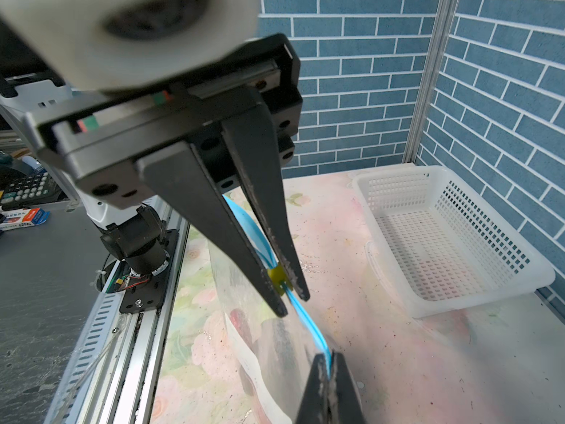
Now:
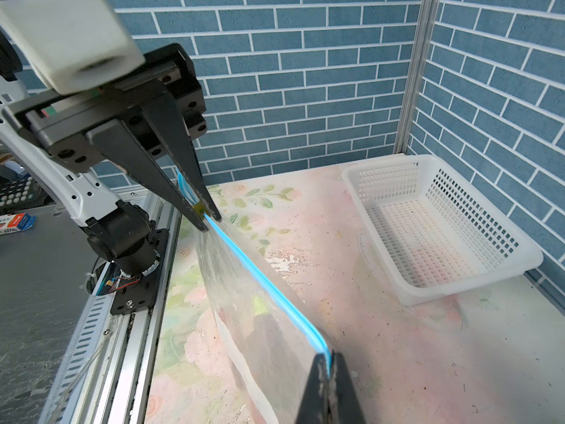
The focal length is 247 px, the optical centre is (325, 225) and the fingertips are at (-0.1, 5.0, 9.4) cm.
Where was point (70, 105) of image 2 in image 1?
[120, 116]
